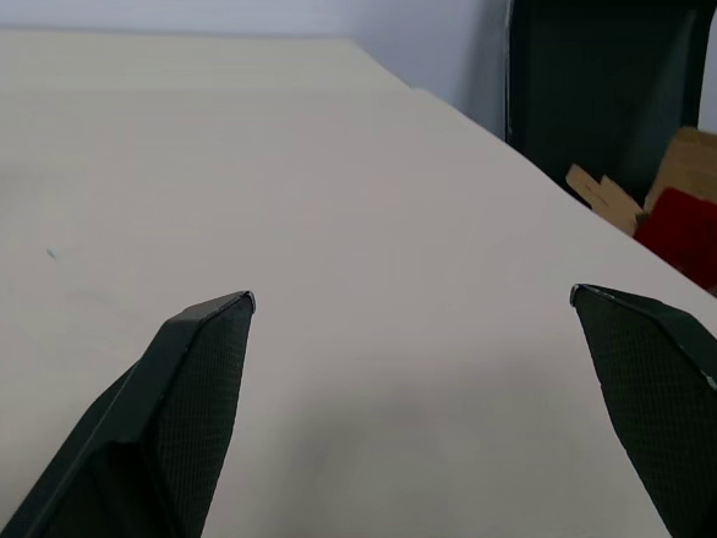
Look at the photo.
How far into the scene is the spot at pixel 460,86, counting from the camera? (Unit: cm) 83.3 centimetres
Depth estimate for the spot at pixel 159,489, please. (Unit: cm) 6.5 centimetres
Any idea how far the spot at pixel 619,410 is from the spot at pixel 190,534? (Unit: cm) 7.5 centimetres
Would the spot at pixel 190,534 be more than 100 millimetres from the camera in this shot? no
